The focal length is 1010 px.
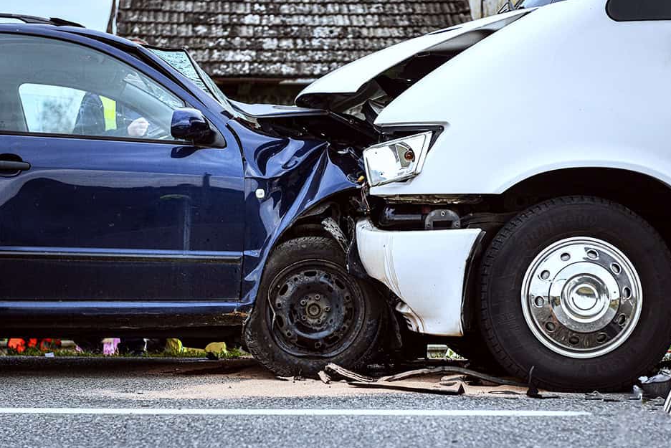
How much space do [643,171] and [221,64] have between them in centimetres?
850

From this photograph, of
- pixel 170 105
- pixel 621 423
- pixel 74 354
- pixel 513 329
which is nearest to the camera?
pixel 621 423

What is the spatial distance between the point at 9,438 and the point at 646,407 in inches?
94.8

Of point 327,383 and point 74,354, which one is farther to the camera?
point 74,354

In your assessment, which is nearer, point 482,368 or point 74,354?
point 482,368

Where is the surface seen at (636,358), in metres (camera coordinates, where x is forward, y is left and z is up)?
(4.27, -1.27, -0.57)

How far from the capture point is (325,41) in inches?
499

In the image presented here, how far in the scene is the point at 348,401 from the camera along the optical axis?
4210mm

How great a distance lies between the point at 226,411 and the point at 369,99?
6.28 feet

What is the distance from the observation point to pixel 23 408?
4.13m

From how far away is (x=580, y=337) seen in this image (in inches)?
168

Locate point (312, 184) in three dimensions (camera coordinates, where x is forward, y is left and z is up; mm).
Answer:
(5063, 116, 197)

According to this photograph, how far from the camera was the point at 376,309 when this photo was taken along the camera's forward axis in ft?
16.6

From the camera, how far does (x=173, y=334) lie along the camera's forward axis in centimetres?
509

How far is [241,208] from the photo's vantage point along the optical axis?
16.4 feet

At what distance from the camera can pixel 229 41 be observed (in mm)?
12579

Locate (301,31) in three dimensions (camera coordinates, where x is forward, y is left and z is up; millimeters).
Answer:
(12814, 431, 2433)

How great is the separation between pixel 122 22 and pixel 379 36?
3267 mm

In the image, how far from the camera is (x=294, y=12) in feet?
43.2

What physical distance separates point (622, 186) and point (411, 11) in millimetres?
9305

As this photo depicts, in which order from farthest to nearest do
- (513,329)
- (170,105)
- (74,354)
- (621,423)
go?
(74,354) > (170,105) > (513,329) > (621,423)

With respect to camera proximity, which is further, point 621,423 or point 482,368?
point 482,368

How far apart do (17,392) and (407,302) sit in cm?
181
